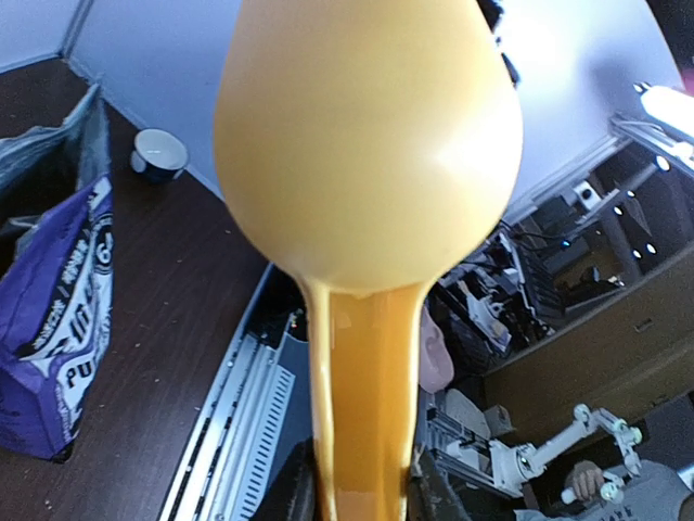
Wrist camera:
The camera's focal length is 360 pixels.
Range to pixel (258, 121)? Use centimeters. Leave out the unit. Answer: 6.2
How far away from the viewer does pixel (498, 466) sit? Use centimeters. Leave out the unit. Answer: 84.9
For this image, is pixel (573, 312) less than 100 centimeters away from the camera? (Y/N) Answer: N
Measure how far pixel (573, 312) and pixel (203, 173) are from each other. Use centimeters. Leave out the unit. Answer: 328.7
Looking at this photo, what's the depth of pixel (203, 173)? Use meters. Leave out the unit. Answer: 0.757
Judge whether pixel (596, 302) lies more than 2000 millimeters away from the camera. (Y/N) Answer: Y
